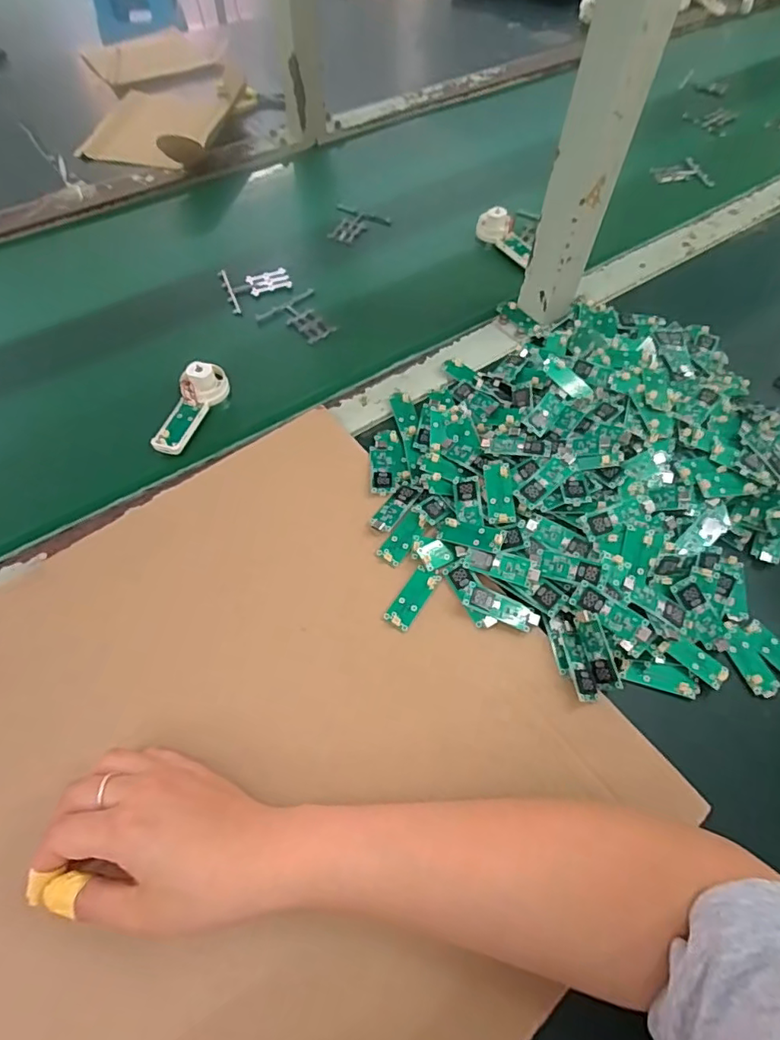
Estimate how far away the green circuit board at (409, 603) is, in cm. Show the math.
Endpoints: (430, 571), (393, 626)
Actual span ≈ 4.6 cm
Span in the image = sqrt((430 - 393)^2 + (626 - 571)^2) = 66 px
Focal length ≈ 540 px
Distance = focal length * actual span / span in the image = 540 * 4.6 / 66 = 37.6 cm
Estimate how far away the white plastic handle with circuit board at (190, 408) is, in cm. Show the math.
Endpoints: (214, 363), (171, 456)
Actual span ≈ 8.6 cm
Span in the image = sqrt((214 - 171)^2 + (456 - 363)^2) = 102 px
Distance = focal length * actual span / span in the image = 540 * 8.6 / 102 = 45.5 cm
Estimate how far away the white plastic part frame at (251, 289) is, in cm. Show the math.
Endpoints: (221, 286), (293, 286)
Actual span ≈ 7.4 cm
Span in the image = 293 - 221 = 72 px
Distance = focal length * actual span / span in the image = 540 * 7.4 / 72 = 55.5 cm
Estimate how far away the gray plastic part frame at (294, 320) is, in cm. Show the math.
Endpoints: (256, 322), (314, 293)
Actual span ≈ 6.5 cm
Span in the image = sqrt((314 - 256)^2 + (322 - 293)^2) = 65 px
Distance = focal length * actual span / span in the image = 540 * 6.5 / 65 = 54.0 cm
